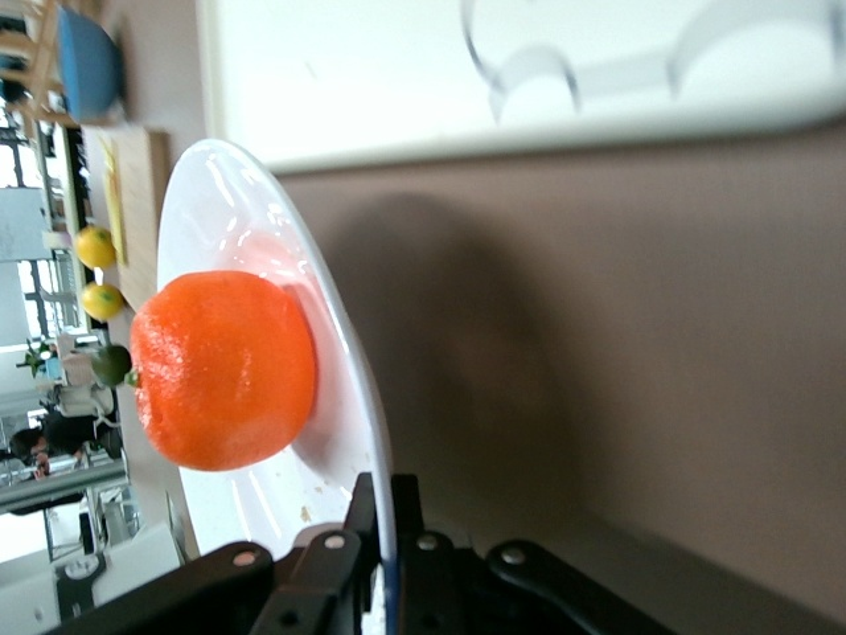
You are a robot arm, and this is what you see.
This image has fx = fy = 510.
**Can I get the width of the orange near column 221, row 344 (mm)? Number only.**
61

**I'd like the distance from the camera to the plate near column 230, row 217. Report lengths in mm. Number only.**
213

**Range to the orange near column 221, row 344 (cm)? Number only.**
17.4

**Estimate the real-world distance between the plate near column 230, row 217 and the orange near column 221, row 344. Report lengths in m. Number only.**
0.065

